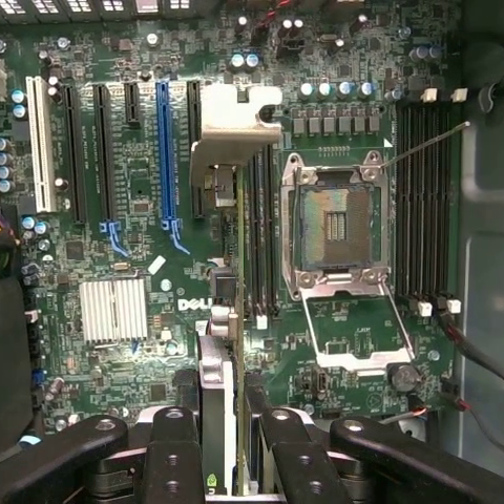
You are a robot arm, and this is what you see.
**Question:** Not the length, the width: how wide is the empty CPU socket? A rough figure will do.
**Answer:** 3 inches.

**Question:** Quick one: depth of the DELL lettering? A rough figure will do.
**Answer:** 12 inches.

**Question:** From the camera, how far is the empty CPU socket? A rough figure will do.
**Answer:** 11 inches.

